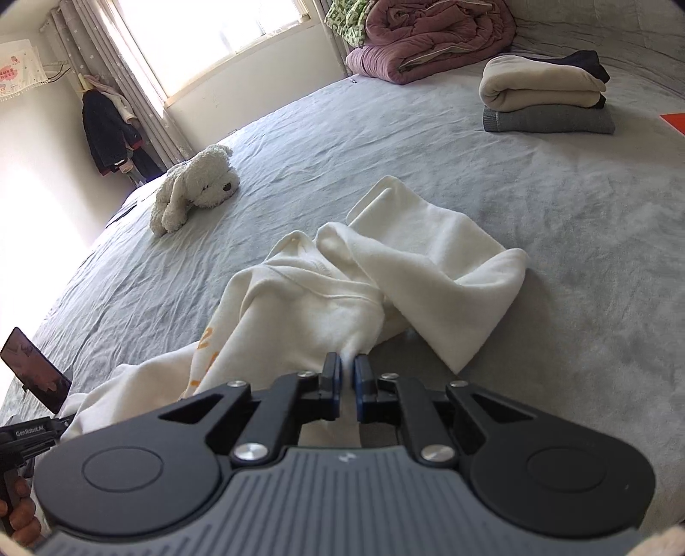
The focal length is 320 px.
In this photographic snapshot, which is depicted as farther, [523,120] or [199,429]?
[523,120]

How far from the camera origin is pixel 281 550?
0.109 feet

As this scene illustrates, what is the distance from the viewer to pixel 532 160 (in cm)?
30.1

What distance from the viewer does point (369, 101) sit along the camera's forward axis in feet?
2.448

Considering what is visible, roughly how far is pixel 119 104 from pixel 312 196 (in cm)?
247.1

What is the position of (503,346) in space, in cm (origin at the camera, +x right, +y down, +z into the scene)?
(9.8, 3.8, 17.6)

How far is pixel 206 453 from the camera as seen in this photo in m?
0.053

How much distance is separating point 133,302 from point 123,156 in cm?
218.7

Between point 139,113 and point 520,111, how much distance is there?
2648mm

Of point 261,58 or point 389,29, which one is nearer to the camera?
point 389,29

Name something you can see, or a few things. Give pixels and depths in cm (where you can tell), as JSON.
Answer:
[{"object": "dark coat", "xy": [109, 130], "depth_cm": 171.0}, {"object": "window", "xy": [213, 30]}, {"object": "curtain", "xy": [141, 102], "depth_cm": 181.6}]

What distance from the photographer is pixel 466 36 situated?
2.317ft

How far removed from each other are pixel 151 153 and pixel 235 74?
0.946 metres

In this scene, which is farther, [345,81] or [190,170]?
[345,81]

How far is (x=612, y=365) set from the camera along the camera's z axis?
0.133m

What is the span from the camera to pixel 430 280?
0.159m

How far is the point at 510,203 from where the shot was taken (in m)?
0.263

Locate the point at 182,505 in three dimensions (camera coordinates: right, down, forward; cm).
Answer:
(-2.7, 3.7, 3.8)
